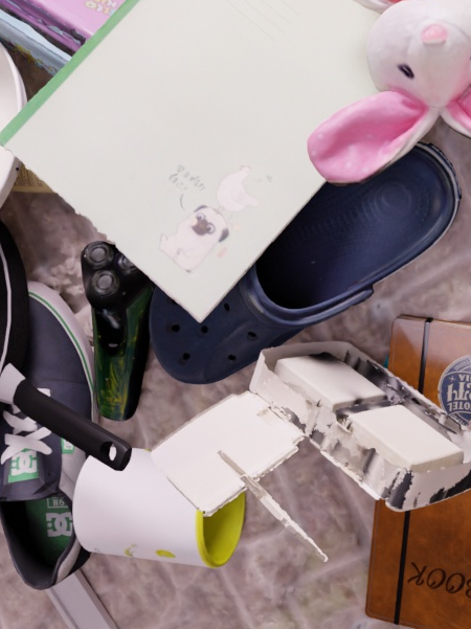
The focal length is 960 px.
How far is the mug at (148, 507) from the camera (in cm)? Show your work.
Opposite edges: (74, 495), (244, 517)
True span across the view ≈ 13.0 cm
Span in the image = √((244 - 74)² + (517 - 495)²) = 171 px
Depth = focal length × true span / span in the image = 960 × 13.0 / 171 = 73.0 cm
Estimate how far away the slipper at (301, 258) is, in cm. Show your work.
Opposite edges: (156, 358), (455, 171)
True span across the view ≈ 24.0 cm
Span in the image = √((455 - 156)² + (358 - 171)²) = 353 px
Depth = focal length × true span / span in the image = 960 × 24.0 / 353 = 65.3 cm
